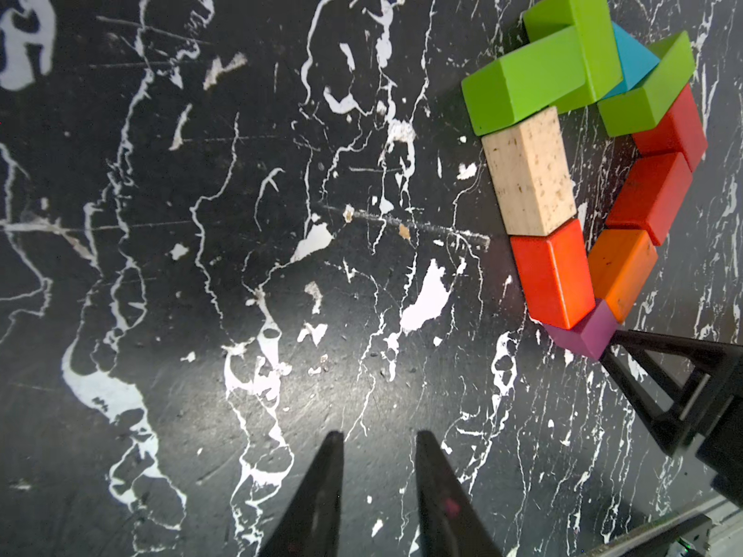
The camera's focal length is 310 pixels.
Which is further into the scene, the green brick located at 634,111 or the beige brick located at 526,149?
the green brick
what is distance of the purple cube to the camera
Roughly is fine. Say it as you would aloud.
eight inches
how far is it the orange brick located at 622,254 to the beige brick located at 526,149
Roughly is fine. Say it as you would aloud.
five inches
